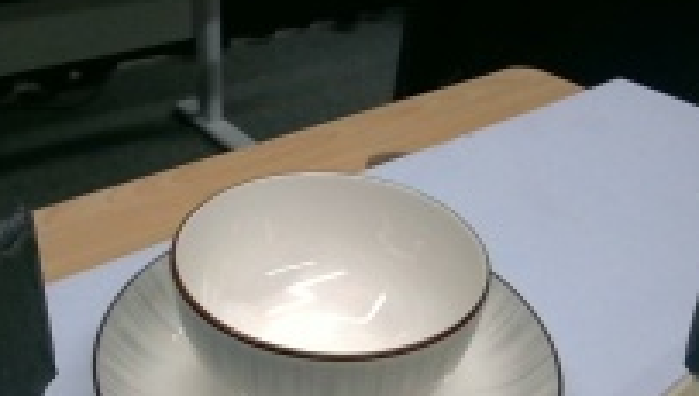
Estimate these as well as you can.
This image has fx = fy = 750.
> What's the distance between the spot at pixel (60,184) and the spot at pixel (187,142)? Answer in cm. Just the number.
36.2
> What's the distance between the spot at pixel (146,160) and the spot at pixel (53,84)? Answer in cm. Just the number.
53.0
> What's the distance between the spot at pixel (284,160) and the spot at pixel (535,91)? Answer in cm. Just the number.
25.8
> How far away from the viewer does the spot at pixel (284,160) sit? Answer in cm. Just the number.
52.9
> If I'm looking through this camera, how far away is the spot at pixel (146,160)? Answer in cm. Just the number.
187.9
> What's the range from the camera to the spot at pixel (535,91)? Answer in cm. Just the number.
66.8
